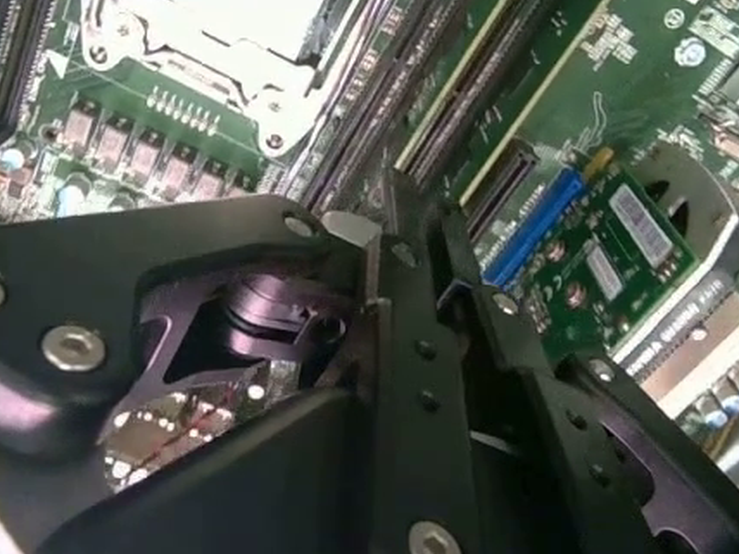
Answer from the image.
Q: Give the depth of point (322, 50) relative to the camera. I need it in cm.
A: 19.0 centimeters.
Q: Depth-wise, how much farther is point (228, 397) than point (339, 442) in cm?
A: 17.3 centimeters.
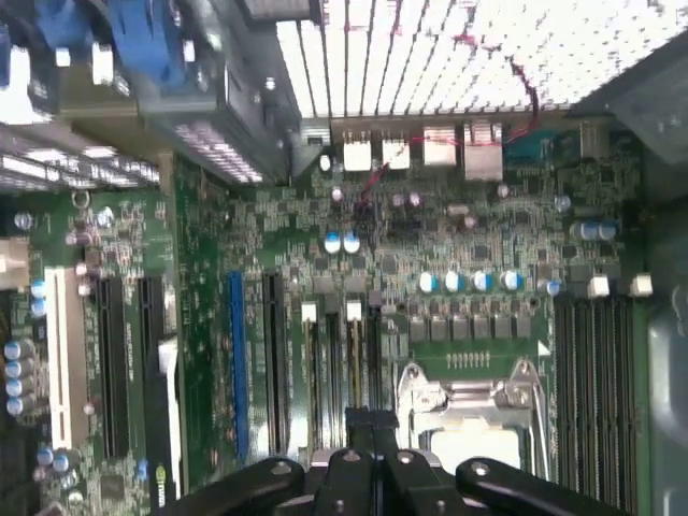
Q: Give the depth of the motherboard at (430, 232) relative to the camera. I need it in cm.
A: 21.3 centimeters.
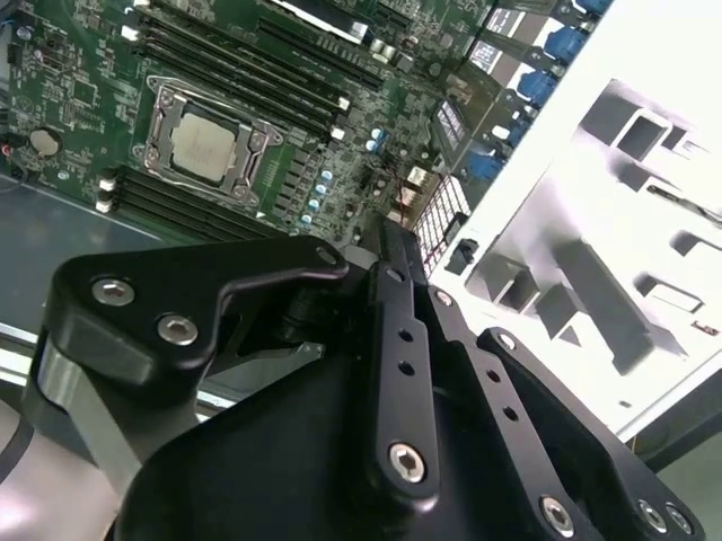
Q: Give the depth of the socket at (203, 142) relative to the camera. I need it in cm.
A: 33.1 centimeters.
